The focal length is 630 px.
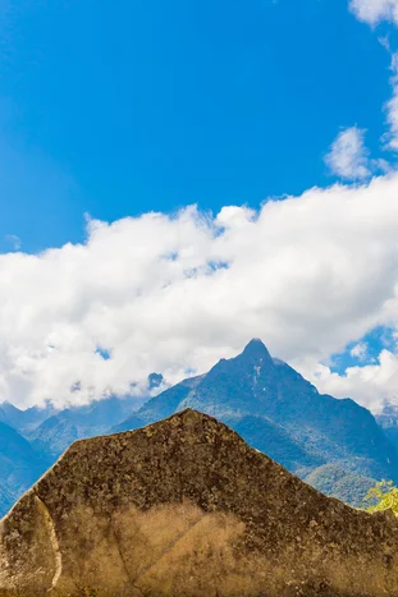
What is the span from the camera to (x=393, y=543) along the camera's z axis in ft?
28.1

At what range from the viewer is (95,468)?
8258 mm

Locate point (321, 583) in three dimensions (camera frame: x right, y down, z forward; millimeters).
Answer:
(1593, 3714, 8234)

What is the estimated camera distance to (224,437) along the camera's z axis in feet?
28.5

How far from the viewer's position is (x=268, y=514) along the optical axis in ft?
27.6

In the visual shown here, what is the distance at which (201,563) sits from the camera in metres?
8.12

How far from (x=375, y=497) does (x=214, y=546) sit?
1592cm

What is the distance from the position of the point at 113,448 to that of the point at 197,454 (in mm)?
1136

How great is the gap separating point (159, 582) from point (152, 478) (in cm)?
125

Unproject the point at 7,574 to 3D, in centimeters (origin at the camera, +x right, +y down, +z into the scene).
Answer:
(-234, 338, 776)

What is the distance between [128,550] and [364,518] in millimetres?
3183

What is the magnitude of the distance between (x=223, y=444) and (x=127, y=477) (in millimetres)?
1365

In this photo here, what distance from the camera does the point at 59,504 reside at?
26.4 ft

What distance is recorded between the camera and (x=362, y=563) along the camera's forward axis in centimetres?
841

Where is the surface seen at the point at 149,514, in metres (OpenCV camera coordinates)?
(-0.64, 2.81, 8.20)

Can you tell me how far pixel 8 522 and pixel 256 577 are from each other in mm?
3214

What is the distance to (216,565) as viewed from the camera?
8.13 m

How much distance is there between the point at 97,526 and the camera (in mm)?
8048
